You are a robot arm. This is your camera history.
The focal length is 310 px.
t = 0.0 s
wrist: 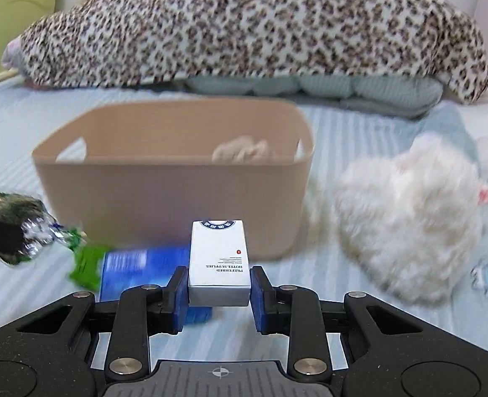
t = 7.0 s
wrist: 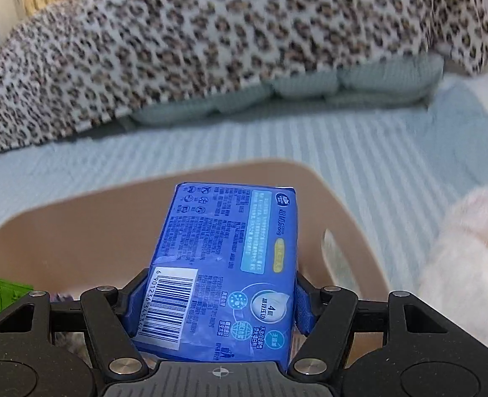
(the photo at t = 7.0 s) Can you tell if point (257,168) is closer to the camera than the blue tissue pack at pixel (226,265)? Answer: No.
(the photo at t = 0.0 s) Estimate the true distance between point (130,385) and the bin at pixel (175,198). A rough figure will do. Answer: 0.23 m.
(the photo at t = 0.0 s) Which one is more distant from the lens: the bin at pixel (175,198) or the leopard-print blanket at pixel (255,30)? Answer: The leopard-print blanket.
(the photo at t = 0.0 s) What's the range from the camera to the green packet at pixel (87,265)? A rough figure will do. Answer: 0.28 m.
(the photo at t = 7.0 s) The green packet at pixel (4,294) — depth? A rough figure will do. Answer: 0.15 m.
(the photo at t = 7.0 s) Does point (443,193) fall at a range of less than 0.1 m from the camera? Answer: No.
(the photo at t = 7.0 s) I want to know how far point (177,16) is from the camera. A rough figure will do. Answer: 0.48 m.
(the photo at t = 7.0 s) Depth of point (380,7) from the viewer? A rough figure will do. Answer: 0.44 m.
